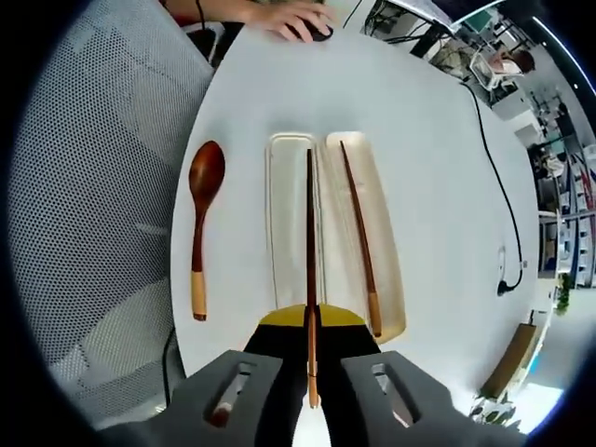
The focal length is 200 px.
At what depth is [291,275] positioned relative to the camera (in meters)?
0.19

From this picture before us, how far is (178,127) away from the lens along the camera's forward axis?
0.613 ft

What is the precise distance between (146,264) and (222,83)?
247 millimetres

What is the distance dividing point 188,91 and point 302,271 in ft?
0.87

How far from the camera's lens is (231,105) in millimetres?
203

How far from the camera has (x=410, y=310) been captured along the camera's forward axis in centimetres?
21.1

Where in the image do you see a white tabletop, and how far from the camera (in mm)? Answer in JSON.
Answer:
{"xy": [419, 186], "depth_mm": 235}

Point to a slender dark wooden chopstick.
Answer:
[309, 242]

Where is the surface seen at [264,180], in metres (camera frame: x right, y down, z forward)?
(-0.046, -0.039, 0.198)

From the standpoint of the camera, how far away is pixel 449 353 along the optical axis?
0.720ft

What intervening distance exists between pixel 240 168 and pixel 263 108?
83mm

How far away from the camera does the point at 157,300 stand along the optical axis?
172mm

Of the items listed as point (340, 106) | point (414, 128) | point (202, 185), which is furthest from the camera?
point (414, 128)

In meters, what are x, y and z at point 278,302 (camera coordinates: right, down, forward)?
(-0.030, 0.085, 0.185)

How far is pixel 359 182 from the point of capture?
0.706ft

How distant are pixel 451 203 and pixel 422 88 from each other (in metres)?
0.23

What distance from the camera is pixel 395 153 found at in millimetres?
234

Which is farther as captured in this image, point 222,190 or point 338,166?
point 338,166

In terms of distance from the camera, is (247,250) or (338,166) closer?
(247,250)
